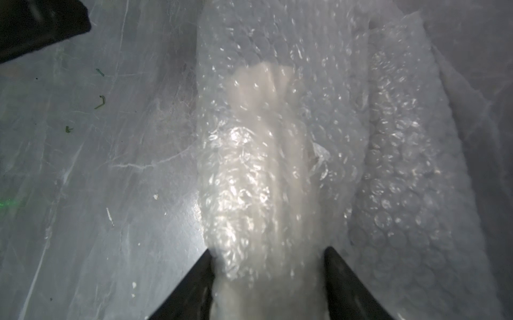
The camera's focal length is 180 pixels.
[request] How far to go forward till I'm level with the cream-white vase at (267, 116)?
[reply] Close to 17 mm.
[request] How far must the jaws travel forward to reach the level of the bubble wrap at (388, 139)?
[reply] 53 mm ahead.
[request] wrist cam: the cream-white vase at (267, 116) above or below the jaws' center line, how far
[reply] Move 67 mm up.
[request] Could you tell me the side and height adjustment to line the gripper up with the bubble wrap at (388, 139)?
[reply] The move is 85 mm right and 43 mm up.
